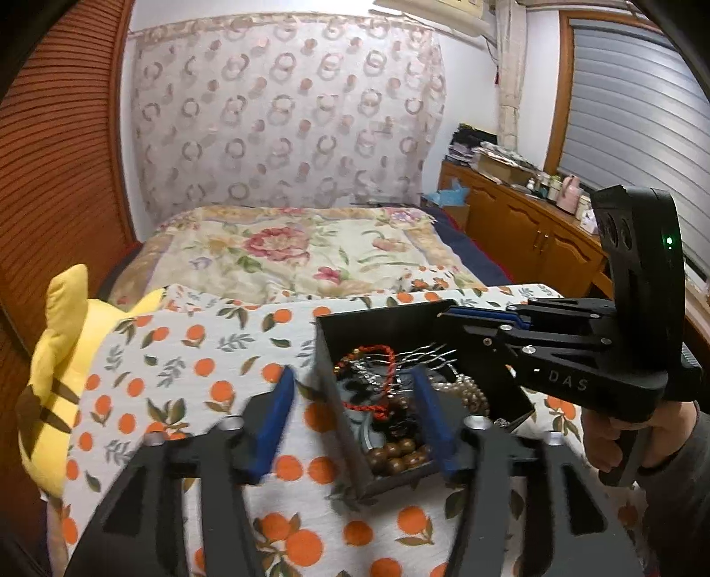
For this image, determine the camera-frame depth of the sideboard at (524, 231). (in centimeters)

approx. 134.0 centimeters

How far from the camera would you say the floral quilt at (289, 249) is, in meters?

approx. 0.978 meters

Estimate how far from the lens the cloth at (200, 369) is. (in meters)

approx. 0.216 meters

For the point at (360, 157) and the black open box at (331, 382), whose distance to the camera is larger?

the point at (360, 157)

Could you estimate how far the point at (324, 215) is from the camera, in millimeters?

approx. 1249 millimeters

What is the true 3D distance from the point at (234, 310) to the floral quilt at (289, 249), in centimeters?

approx. 73.5 centimeters

